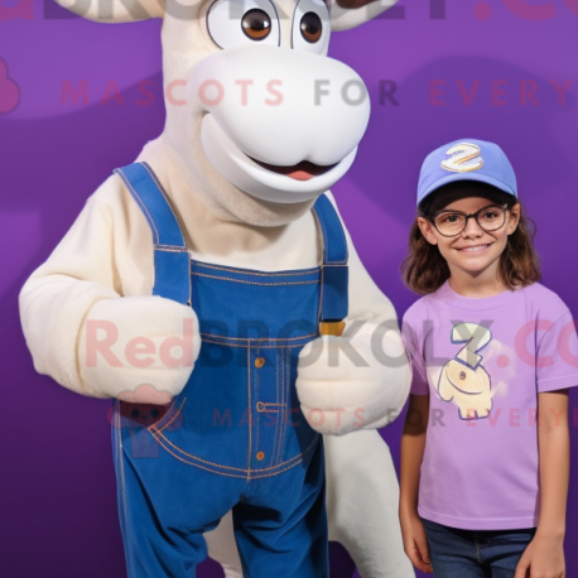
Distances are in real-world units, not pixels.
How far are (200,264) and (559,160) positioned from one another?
1.16 metres

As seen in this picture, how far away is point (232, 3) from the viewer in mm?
1631

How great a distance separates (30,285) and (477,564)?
863mm

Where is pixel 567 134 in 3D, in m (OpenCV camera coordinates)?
(0.68, -0.38, 2.45)

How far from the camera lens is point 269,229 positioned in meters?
1.72

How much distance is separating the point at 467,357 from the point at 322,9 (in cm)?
65

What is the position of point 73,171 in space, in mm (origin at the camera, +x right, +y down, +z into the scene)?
(-535, -292, 2528)

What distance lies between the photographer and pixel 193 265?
168cm

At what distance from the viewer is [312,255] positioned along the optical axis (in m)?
1.79

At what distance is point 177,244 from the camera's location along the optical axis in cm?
166

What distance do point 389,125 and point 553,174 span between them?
16.7 inches

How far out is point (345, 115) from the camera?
154 cm

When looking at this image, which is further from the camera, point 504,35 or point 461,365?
point 504,35

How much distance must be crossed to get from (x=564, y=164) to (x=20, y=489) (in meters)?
1.62

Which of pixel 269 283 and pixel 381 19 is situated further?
pixel 381 19

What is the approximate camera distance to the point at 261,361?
1.69 meters

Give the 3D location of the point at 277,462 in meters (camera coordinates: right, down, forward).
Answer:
(-0.02, 0.30, 1.71)

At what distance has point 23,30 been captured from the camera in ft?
8.22

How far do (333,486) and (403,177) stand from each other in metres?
0.86

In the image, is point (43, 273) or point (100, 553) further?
point (100, 553)

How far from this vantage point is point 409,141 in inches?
98.1
